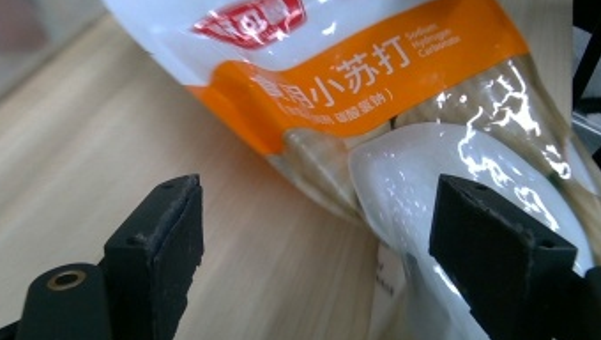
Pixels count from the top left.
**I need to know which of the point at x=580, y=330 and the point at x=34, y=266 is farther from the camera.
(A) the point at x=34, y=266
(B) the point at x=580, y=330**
(A) the point at x=34, y=266

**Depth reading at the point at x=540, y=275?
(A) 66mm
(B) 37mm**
(A) 66mm

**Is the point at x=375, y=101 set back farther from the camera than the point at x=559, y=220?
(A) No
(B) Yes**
(B) Yes

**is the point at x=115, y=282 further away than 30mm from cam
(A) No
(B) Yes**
(B) Yes

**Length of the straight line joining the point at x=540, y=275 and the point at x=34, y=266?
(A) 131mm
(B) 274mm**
(A) 131mm

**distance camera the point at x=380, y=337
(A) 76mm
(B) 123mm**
(B) 123mm

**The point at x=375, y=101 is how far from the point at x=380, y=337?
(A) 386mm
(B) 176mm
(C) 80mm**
(C) 80mm

